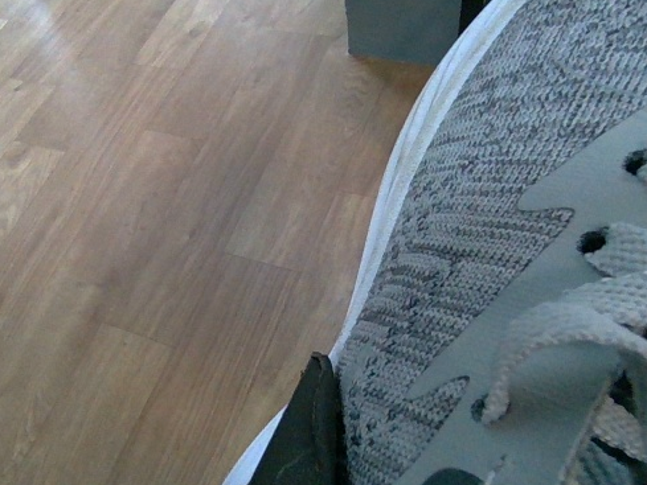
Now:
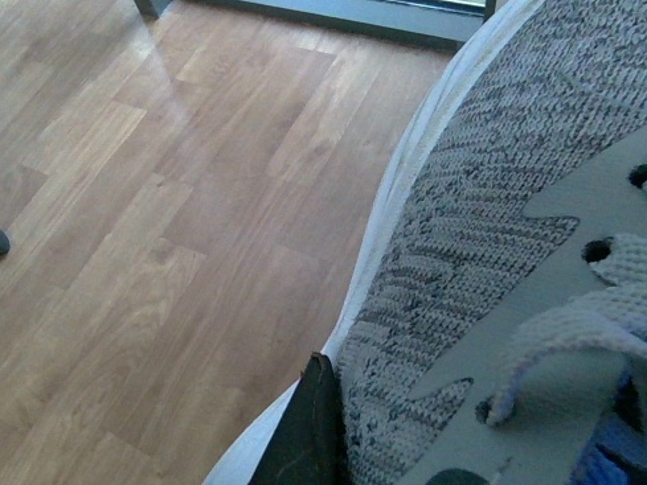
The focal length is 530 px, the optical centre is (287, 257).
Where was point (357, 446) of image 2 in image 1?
on the gripper
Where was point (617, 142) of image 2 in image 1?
moved
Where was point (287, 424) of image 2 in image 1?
on the gripper
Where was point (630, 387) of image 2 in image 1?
on the gripper
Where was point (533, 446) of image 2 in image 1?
on the gripper
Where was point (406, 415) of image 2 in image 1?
on the gripper
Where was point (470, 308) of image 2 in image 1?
on the gripper
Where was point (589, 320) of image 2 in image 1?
on the gripper
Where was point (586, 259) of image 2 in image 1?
on the gripper
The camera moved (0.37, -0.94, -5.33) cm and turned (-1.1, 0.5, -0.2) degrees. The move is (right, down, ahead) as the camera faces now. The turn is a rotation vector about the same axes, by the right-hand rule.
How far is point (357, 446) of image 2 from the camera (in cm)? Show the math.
Match in image 1: it moves with the camera, so can't triangulate
Depth ~ 7.5 cm
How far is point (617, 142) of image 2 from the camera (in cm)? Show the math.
Match in image 1: it moved, so can't triangulate
Depth ~ 7.9 cm
